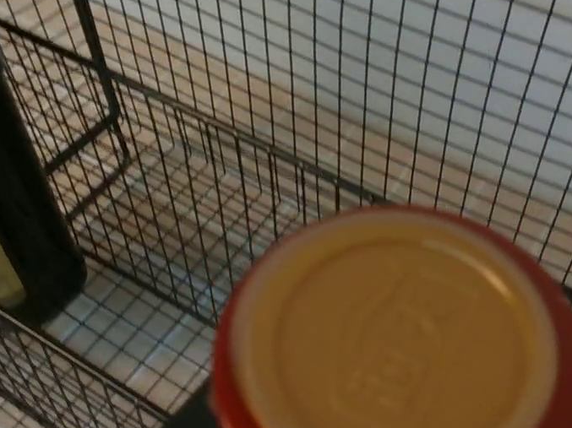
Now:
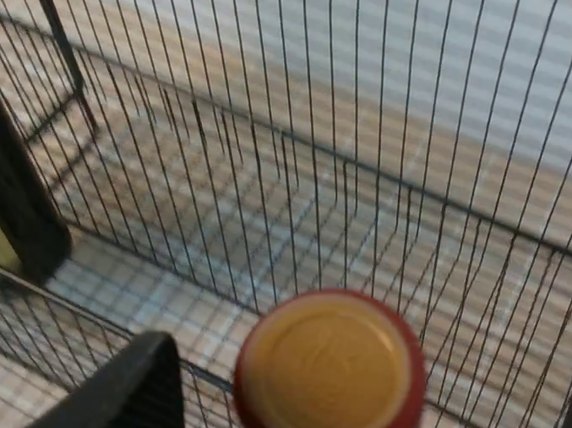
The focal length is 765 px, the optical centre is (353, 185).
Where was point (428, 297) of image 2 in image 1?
hidden
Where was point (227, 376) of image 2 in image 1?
out of view
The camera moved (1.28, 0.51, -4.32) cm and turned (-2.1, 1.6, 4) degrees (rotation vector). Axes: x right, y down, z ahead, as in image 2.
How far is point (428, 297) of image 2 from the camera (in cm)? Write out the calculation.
In image 1: hidden, so can't triangulate
Depth ≈ 48.1 cm
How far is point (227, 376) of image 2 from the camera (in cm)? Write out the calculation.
In image 1: out of view, so can't triangulate
Depth ≈ 45.5 cm
